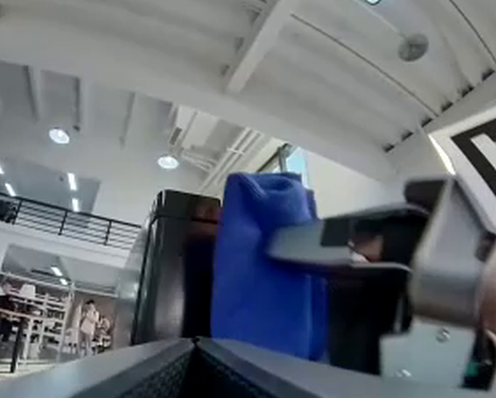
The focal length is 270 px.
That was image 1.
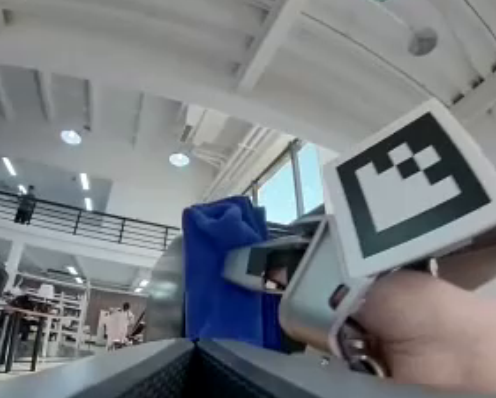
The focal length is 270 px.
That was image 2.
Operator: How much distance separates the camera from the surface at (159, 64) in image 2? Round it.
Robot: That's 6 feet.
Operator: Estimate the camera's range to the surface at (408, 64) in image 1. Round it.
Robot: Looks like 6 feet.
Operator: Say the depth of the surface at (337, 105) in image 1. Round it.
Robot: 8 feet from the camera.
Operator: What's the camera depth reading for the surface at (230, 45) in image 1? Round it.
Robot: Around 6 feet.
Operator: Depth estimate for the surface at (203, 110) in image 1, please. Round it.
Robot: Roughly 7 feet from the viewpoint.
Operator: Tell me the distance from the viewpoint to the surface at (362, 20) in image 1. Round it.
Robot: Its depth is about 5 feet.
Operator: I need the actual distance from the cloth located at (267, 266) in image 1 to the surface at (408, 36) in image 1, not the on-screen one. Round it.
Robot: Somewhere around 6 feet.
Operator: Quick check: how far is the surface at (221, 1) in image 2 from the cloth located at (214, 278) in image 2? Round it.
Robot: Around 6 feet.
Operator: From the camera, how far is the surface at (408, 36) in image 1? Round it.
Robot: The surface at (408, 36) in image 1 sits about 5 feet away.
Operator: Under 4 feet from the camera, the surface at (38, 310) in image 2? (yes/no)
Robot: no
